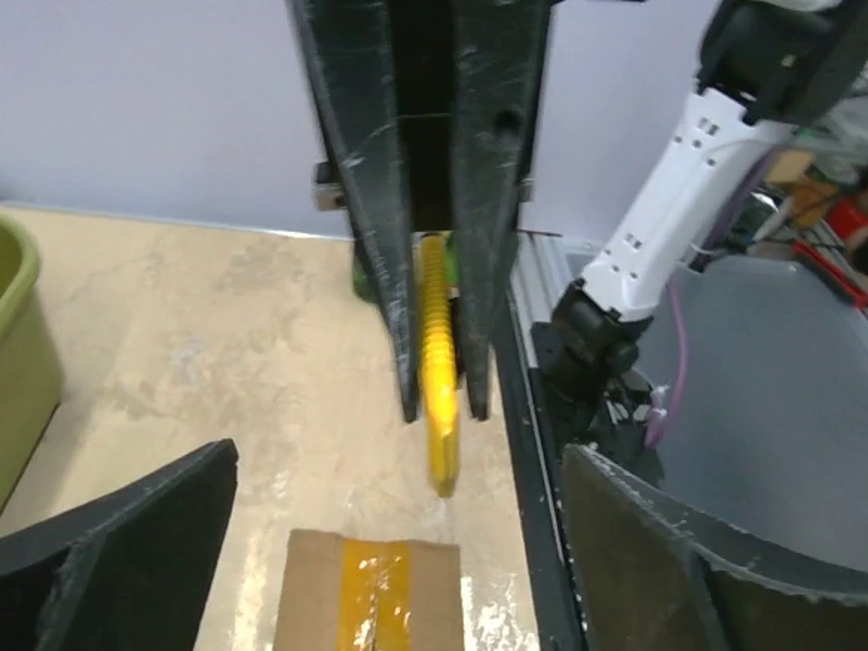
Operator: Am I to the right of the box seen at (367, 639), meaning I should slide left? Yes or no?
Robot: yes
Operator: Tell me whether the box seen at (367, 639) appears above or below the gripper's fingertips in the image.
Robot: below
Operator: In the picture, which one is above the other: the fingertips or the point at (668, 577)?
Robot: the fingertips
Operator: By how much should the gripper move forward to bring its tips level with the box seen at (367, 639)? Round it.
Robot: 2 cm
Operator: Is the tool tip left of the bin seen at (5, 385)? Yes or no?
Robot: no
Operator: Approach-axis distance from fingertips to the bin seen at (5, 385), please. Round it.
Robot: 20 cm
